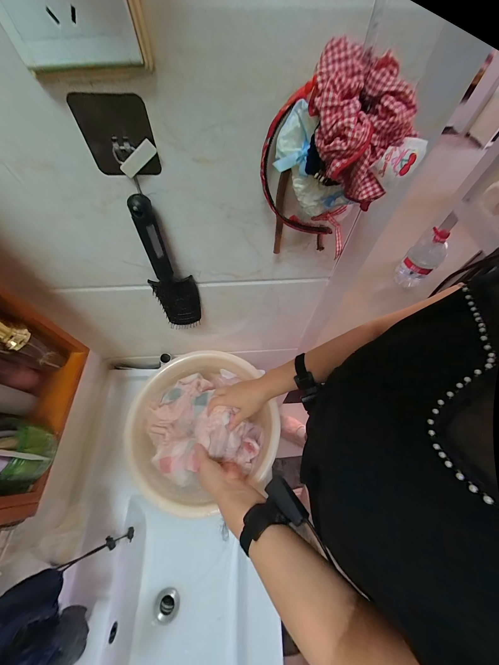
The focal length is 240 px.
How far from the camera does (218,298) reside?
1.552 feet

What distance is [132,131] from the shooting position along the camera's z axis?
22.7 centimetres

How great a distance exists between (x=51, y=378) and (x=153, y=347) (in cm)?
25.5

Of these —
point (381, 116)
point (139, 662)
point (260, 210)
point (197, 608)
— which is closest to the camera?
point (381, 116)

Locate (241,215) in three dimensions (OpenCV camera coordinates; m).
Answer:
(-0.011, -0.155, 0.313)

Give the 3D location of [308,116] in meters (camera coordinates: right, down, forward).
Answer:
(0.046, -0.168, 0.184)

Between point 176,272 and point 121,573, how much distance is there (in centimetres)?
73.4

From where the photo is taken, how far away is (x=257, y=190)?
0.286 m

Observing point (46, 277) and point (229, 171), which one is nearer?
point (229, 171)

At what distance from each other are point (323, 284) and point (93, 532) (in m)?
0.728

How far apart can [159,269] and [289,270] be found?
212 millimetres

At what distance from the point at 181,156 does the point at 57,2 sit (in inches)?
4.44

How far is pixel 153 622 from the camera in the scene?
1.847 feet

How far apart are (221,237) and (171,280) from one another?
10.1cm

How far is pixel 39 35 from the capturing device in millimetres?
165

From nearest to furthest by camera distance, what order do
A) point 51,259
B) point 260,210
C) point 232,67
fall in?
point 232,67, point 260,210, point 51,259

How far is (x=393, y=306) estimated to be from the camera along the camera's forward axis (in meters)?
1.996

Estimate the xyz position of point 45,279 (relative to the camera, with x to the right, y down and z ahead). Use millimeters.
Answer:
(-339, -88, 394)

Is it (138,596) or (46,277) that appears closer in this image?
(46,277)

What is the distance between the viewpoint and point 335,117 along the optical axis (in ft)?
0.513

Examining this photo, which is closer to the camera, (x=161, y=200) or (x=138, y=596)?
(x=161, y=200)

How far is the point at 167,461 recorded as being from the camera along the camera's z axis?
52.2cm

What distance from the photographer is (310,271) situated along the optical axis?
0.417m
